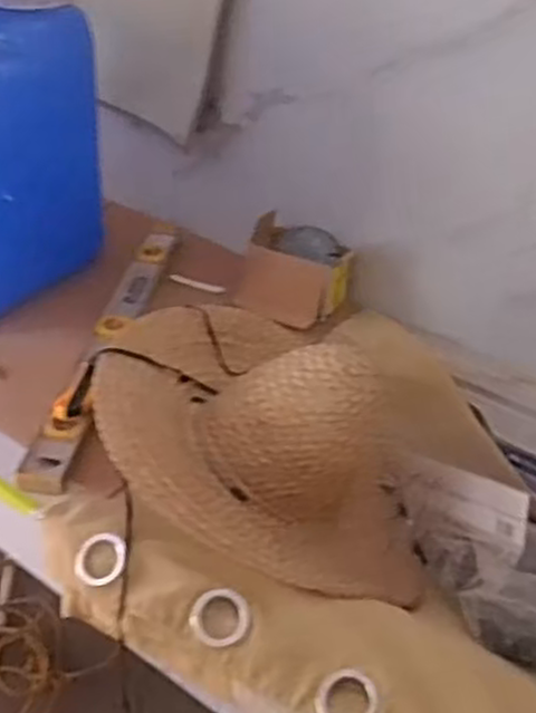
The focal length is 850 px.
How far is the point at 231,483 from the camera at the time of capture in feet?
3.178

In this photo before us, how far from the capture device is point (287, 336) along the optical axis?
119.7 cm

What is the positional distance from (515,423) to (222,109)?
2.209 ft

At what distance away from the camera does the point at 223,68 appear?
1.337m

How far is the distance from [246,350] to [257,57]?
0.479 meters

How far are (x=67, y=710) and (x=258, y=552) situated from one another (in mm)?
1119

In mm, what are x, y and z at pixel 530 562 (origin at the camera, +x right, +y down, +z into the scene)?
(317, 248, 1048)

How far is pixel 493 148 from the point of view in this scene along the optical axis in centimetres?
116.4

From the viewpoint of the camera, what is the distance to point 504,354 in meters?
1.294

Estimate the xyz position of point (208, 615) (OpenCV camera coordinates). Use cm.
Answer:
(-6.0, 25.6, 85.6)

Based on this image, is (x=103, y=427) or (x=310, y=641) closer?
(x=310, y=641)

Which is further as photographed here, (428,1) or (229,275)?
(229,275)

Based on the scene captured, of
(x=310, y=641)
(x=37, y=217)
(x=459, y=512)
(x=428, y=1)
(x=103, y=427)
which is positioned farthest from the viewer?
(x=37, y=217)

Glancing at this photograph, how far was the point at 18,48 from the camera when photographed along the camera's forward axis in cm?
116.2

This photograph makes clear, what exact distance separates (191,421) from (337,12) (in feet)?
2.089

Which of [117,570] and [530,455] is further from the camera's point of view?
[530,455]

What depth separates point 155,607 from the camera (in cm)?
86.1

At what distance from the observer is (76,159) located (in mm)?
1298

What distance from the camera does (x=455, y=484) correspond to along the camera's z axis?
3.400 ft

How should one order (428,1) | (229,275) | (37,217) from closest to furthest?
(428,1), (37,217), (229,275)

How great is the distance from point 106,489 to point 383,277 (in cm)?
60.1

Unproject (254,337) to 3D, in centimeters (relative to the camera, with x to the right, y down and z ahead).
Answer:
(-2.0, -2.8, 117.9)

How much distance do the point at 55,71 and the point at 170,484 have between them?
2.226ft
